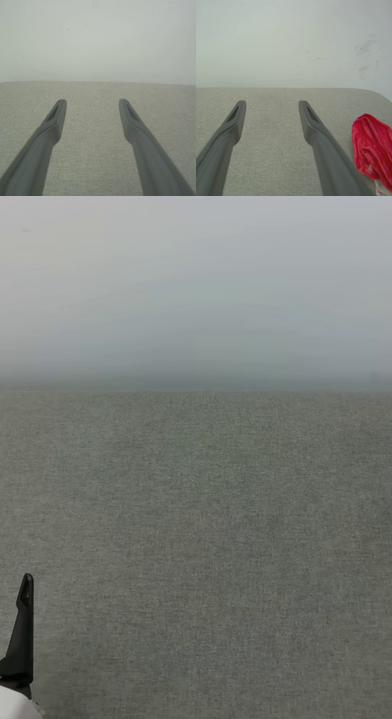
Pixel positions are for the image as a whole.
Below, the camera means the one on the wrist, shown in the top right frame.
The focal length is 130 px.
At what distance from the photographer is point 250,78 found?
660 millimetres

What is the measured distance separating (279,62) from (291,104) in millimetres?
297

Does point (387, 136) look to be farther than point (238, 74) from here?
No

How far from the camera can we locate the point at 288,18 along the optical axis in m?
0.54

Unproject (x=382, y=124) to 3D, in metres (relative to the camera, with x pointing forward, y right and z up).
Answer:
(0.258, 0.153, -0.046)

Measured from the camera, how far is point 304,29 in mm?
569

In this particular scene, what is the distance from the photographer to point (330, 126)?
336mm

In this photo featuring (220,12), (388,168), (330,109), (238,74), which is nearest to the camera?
(388,168)

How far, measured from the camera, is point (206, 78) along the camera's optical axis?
0.65 meters

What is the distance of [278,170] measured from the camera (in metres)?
0.23

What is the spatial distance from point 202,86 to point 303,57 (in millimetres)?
560

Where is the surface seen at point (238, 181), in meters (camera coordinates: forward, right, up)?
(0.209, -0.091, -0.141)

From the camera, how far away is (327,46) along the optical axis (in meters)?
0.61

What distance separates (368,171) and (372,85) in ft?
1.89

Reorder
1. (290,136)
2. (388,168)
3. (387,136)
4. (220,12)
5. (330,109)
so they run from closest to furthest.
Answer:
(388,168)
(387,136)
(290,136)
(330,109)
(220,12)

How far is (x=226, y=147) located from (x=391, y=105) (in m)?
0.50

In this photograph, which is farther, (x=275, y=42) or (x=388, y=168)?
(x=275, y=42)

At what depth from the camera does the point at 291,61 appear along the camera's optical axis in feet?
2.07

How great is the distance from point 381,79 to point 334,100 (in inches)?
15.61

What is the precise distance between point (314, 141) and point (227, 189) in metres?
0.21

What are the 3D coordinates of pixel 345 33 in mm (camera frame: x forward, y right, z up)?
(587, 209, 267)

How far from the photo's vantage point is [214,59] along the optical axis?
1.975 feet

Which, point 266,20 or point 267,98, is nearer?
point 267,98
